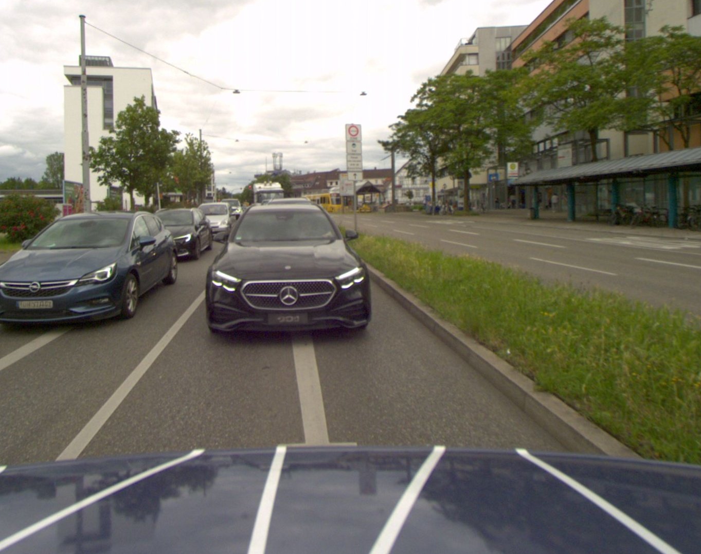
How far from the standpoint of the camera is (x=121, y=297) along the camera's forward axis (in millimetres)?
5962

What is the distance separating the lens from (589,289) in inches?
379

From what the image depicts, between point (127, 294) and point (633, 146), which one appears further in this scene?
point (633, 146)

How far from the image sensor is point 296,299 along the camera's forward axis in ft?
16.1

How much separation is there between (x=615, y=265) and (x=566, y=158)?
3009 centimetres

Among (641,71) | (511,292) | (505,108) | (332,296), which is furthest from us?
(505,108)

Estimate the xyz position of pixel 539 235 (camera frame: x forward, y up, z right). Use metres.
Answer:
(24.36, 2.15, 8.96)

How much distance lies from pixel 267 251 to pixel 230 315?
70.3 inches

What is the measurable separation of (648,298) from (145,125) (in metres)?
27.9

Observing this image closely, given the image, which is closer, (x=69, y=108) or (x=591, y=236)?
(x=591, y=236)

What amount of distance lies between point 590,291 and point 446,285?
3563 mm

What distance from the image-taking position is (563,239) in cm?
2243

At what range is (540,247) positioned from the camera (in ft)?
60.3

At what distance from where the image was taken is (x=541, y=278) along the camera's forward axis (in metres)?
11.0

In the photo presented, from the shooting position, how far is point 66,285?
17.1 ft

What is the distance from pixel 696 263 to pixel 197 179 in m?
47.8

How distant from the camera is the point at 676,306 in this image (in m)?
8.42

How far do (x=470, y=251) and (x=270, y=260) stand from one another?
1170cm

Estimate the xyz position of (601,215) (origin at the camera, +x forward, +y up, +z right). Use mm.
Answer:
(34766, 4440, 16869)

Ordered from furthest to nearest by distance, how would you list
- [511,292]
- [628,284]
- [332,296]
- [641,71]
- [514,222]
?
[514,222], [641,71], [628,284], [511,292], [332,296]

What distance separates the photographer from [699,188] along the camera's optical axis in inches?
1333

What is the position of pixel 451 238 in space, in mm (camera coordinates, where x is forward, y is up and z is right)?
(21303, 1753, 4216)

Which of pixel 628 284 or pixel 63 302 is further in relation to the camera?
pixel 628 284
